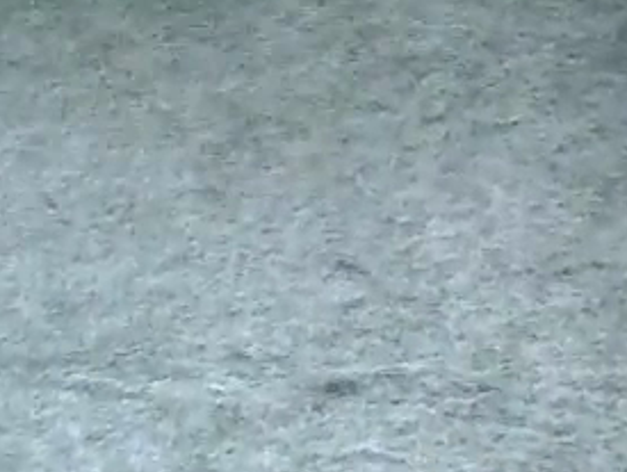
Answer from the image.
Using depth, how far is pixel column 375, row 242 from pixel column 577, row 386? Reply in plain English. The Euclidean distance from pixel column 375, row 242 to pixel column 577, row 386 measures 6.2 centimeters.
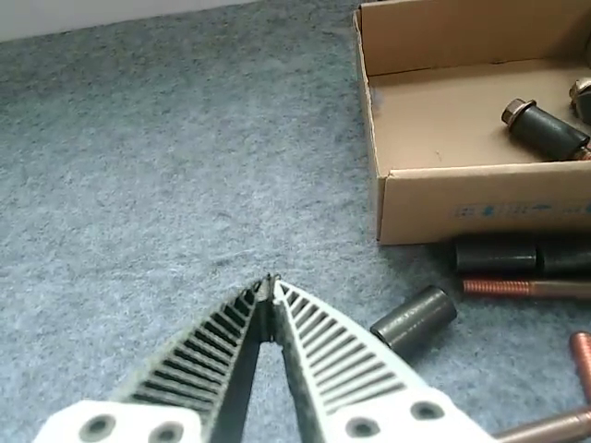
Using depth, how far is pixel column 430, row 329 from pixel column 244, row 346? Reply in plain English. The Euclidean distance from pixel column 430, row 329 to pixel column 244, row 346 measures 10.2 centimeters.
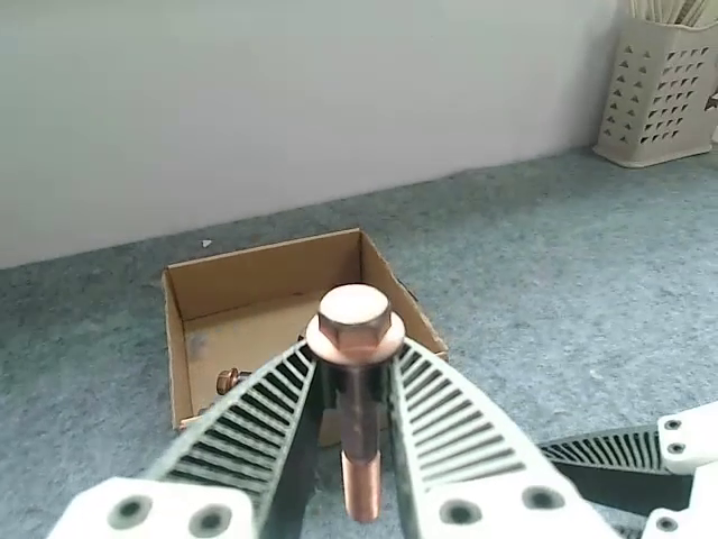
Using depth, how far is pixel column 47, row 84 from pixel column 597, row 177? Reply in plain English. The Euclidean distance from pixel column 47, row 84 to pixel column 597, row 177 measures 55.8 centimeters.
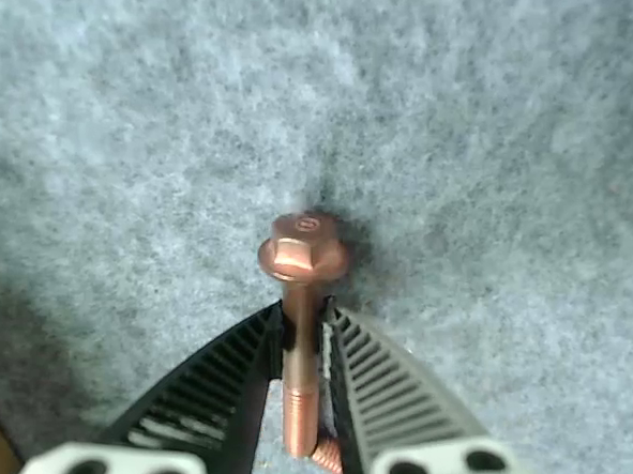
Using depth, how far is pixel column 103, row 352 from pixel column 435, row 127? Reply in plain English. The Euclidean distance from pixel column 103, row 352 to pixel column 435, row 127 measures 10.2 centimeters.
